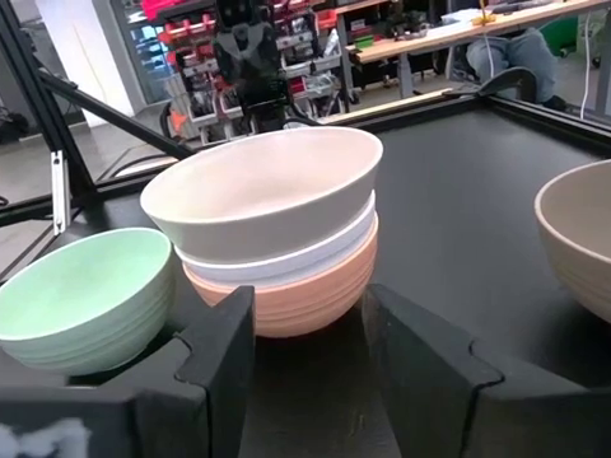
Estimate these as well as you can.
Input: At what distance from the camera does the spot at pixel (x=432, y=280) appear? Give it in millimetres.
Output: 314 millimetres
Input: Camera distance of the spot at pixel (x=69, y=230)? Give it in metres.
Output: 0.539 metres
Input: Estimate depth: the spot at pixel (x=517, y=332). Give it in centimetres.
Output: 26.1 centimetres
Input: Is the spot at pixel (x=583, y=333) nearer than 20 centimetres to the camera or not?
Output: nope
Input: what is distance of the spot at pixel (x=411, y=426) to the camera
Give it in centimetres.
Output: 7.9 centimetres
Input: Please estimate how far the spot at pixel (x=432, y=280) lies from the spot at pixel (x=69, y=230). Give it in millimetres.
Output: 481 millimetres
